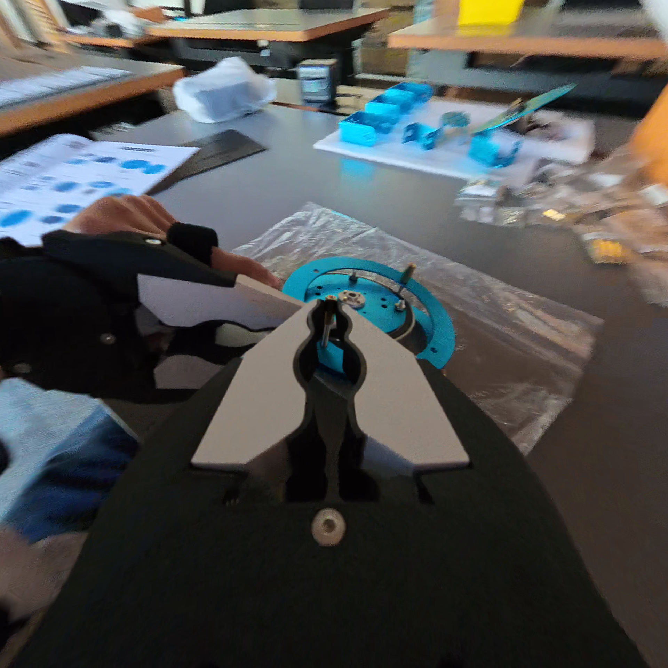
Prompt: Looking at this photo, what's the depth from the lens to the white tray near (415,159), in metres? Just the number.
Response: 0.401

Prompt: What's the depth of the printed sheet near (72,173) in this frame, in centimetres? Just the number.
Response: 43.0

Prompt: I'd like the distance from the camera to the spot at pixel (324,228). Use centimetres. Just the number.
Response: 31.7

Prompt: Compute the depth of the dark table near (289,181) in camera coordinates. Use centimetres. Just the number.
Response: 39.1

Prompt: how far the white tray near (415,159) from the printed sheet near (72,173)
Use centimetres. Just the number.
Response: 51.9

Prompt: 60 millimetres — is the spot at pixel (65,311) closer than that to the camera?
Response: No.

